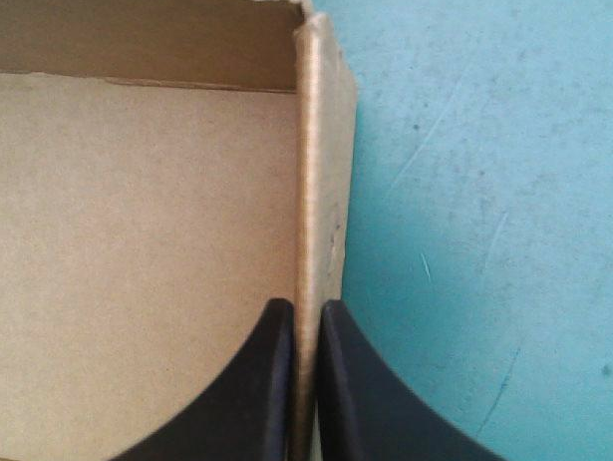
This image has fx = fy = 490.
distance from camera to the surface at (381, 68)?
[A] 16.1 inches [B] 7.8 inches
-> [B]
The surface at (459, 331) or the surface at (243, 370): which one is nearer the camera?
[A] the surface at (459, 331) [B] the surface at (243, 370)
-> [B]
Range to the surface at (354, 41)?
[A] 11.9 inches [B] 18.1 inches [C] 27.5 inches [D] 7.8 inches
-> [D]
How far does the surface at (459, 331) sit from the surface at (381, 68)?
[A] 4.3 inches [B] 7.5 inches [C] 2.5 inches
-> [A]
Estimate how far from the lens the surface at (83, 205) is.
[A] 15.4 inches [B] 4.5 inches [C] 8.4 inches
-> [C]
